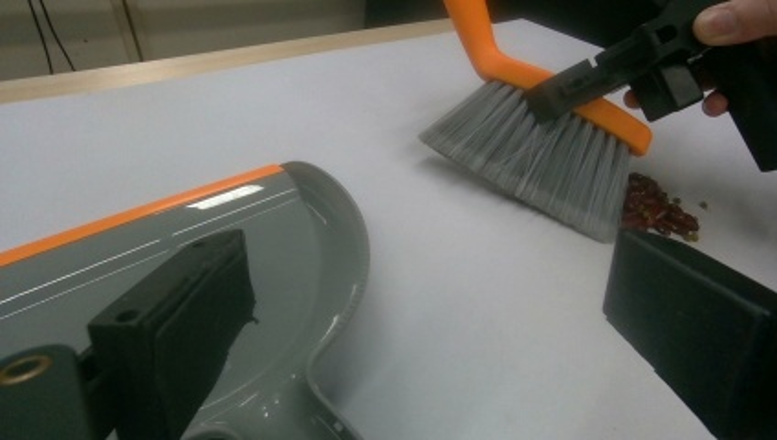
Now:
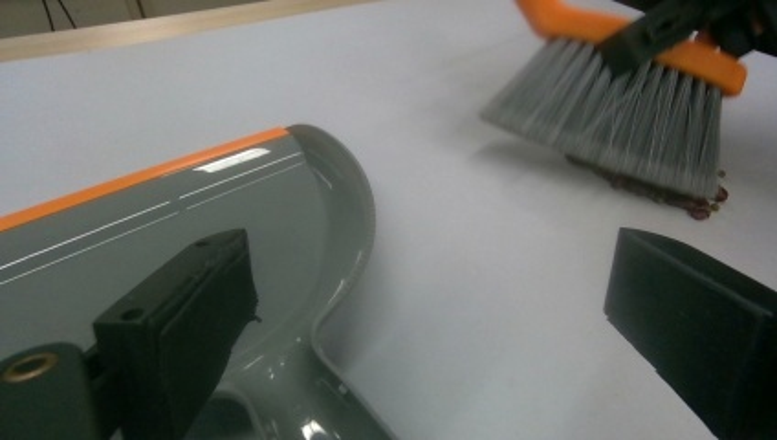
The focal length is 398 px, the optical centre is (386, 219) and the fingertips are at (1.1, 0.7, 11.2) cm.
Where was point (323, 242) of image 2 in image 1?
[317, 277]
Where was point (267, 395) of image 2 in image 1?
[261, 434]
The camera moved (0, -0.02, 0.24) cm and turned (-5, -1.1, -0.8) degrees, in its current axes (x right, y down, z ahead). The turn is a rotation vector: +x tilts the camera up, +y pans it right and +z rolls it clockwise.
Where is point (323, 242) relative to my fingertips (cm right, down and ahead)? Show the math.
Match in image 1: (317, 277)
Lens distortion: small
Without the rotation = (317, 277) rotated by (5, 1.1, 0.8) degrees = (325, 241)
Shift in x = 325 − 323 = 2 px, too small to triangulate
Estimated depth ≈ 19.5 cm
Right of the camera = (x − centre x) × depth / focal length = (323 − 386) × 19.5 / 398 = -3.1 cm
Down from the camera = (y − centre y) × depth / focal length = (242 − 219) × 19.5 / 398 = 1.1 cm
From the fingertips = (right, down, depth) − fingertips = (-3.1, 1.1, 19.5) − (1.1, 0.7, 11.2) = (-4.2, 0.4, 8.3) cm
If I closed now, would that point be between the fingertips? no
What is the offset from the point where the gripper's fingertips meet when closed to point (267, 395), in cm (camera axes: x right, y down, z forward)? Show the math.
Match in image 1: (261, 434)
Lens distortion: small
Without the rotation = (261, 434) rotated by (5, 1.1, 0.8) degrees = (272, 388)
Shift in y = 388 − 395 = -7 px, too small to triangulate
Estimated depth ≈ 12.7 cm
Right of the camera = (x − centre x) × depth / focal length = (267 − 386) × 12.7 / 398 = -3.8 cm
Down from the camera = (y − centre y) × depth / focal length = (395 − 219) × 12.7 / 398 = 5.6 cm
From the fingertips = (right, down, depth) − fingertips = (-3.8, 5.6, 12.7) − (1.1, 0.7, 11.2) = (-4.9, 4.9, 1.5) cm
If I closed now, would that point be between the fingertips? no
